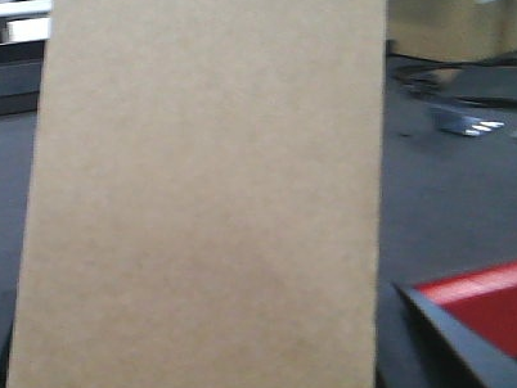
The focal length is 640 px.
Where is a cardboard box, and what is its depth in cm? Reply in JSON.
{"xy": [206, 125], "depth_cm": 8.9}
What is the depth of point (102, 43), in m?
0.093
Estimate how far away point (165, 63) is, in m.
0.091
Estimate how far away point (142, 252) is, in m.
0.088
